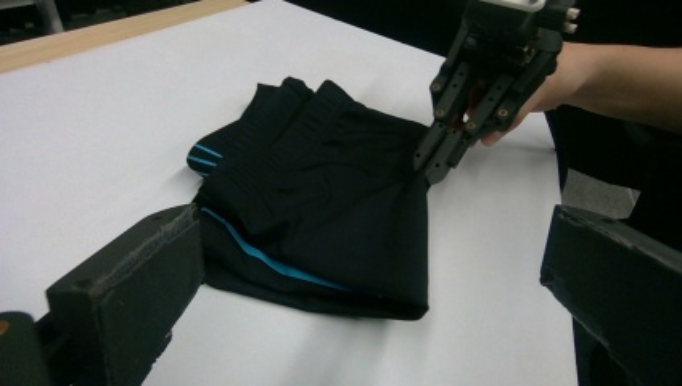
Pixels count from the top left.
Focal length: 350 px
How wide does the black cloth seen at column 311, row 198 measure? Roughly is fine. 157 millimeters
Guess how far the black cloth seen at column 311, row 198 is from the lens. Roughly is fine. 254 millimeters
